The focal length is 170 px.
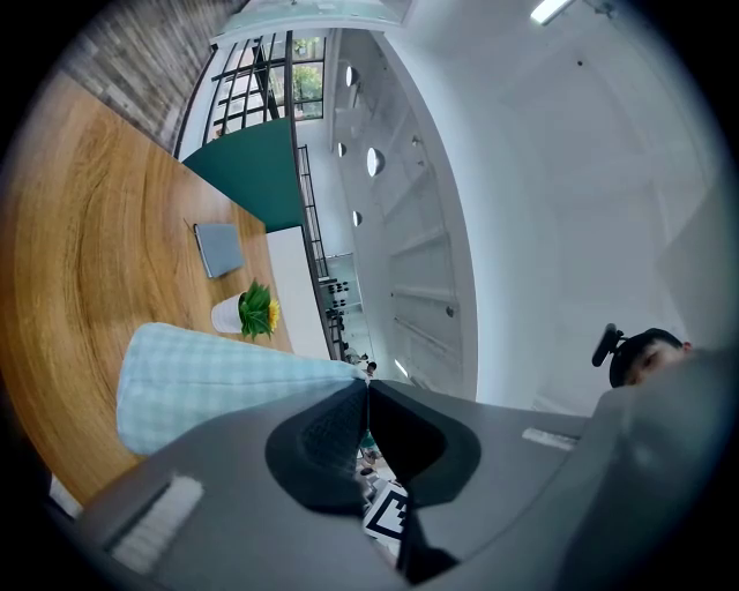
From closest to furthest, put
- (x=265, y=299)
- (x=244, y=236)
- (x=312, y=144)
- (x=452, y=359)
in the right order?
1. (x=265, y=299)
2. (x=244, y=236)
3. (x=452, y=359)
4. (x=312, y=144)

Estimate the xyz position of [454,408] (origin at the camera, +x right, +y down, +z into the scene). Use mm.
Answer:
(38, 52, 63)

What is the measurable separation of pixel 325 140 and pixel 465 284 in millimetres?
6524

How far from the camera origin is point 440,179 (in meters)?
1.320

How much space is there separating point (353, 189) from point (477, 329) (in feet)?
17.352

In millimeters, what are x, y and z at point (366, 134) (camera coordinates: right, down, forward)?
(-10, -4266, 3780)

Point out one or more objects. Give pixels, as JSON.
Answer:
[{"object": "pouch cloth", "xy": [219, 381]}]

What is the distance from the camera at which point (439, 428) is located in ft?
0.175

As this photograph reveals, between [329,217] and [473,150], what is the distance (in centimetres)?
502.9

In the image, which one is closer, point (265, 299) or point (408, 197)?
point (265, 299)

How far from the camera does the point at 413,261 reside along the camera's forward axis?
3.848 meters

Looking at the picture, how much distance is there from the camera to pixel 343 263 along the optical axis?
5995 millimetres

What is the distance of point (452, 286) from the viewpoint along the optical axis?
2.801 m

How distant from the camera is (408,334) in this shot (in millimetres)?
4961

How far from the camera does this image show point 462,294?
1.428m

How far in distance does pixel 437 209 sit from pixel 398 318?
3462 millimetres

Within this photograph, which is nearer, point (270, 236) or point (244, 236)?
point (244, 236)

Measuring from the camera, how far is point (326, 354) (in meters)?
0.992
